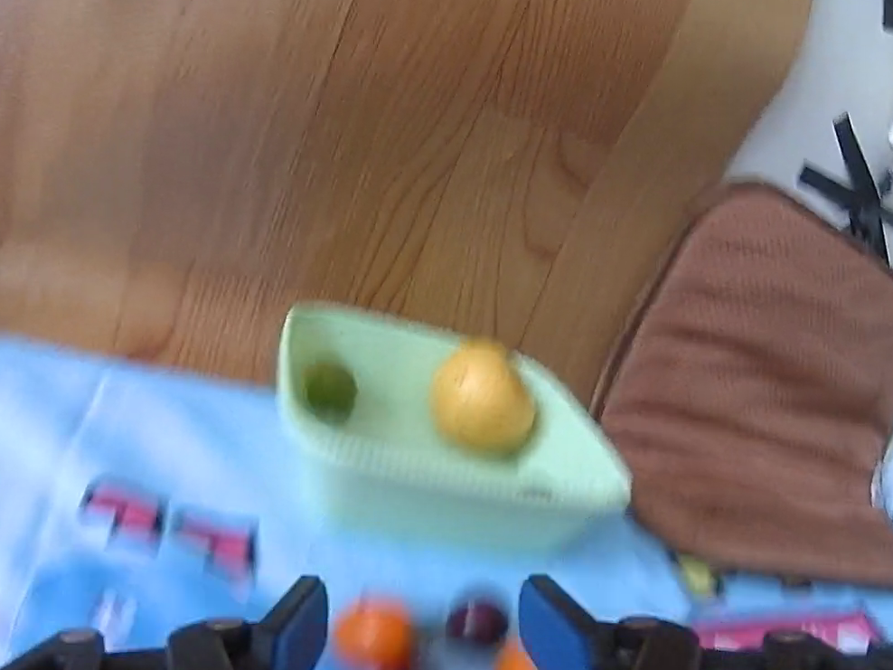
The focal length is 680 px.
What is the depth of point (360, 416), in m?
0.40
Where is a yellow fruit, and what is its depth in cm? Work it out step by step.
Pixel: (482, 397)
Edges: (452, 353), (507, 455)
Apparent span = √((507 − 452)² + (455 − 353)²) = 116 px
Physical span ≈ 6.8 cm
Distance from the camera = focal length × physical span / apparent span = 680 × 6.8 / 116 = 39.9 cm
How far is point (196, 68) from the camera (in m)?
0.31
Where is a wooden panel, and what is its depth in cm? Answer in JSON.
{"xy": [236, 40], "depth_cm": 30.7}
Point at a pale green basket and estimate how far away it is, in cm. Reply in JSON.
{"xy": [470, 487], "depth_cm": 27.7}
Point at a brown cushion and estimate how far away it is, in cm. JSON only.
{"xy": [768, 392], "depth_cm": 50.6}
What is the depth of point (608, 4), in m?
0.32
